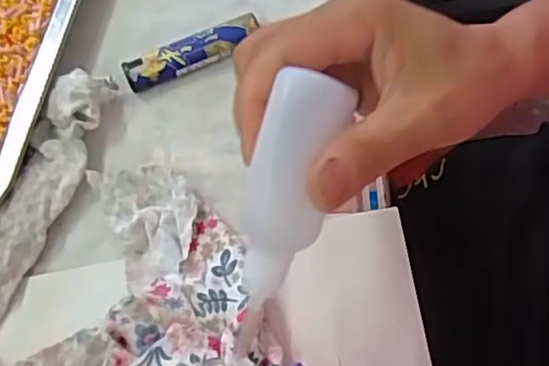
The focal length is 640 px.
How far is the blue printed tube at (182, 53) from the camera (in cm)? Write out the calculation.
Edges: (126, 80), (260, 25)
Real size ≈ 8.4 cm
Apparent size = √((260 − 126)² + (80 − 25)²) = 145 px
Distance from the camera = focal length × real size / apparent size = 640 × 8.4 / 145 = 37.1 cm
